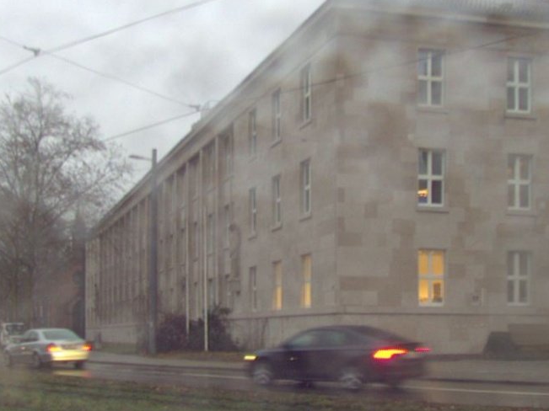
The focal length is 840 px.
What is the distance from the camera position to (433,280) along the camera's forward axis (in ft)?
101

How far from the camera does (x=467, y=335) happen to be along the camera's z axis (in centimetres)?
3064

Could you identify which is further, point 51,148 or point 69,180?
point 69,180

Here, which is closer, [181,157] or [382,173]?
[382,173]

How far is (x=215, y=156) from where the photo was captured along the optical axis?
148 ft

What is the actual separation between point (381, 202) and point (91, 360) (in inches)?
453

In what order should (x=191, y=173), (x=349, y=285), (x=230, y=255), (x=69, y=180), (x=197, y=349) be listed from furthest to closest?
(x=69, y=180)
(x=191, y=173)
(x=230, y=255)
(x=197, y=349)
(x=349, y=285)

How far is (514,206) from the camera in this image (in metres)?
34.4

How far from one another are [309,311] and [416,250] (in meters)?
4.41

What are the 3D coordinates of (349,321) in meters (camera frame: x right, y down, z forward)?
(2.57, 3.88, 29.17)

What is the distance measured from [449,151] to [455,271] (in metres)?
4.22

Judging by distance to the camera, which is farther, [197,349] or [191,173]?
[191,173]

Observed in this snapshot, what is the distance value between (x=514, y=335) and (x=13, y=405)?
21729 mm

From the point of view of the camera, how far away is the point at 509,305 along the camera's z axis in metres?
31.8

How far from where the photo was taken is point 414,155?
1218 inches

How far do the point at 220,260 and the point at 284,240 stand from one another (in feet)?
32.8

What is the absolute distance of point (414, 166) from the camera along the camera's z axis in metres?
30.8

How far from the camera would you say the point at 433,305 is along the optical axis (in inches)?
1205

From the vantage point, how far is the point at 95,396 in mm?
17295

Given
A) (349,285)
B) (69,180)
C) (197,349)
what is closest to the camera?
(349,285)

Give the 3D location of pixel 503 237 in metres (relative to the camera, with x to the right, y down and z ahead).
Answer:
(8.22, 1.21, 31.74)

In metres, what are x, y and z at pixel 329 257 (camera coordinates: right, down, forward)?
(1.89, 1.82, 30.28)

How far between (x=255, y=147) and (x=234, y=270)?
5.69m
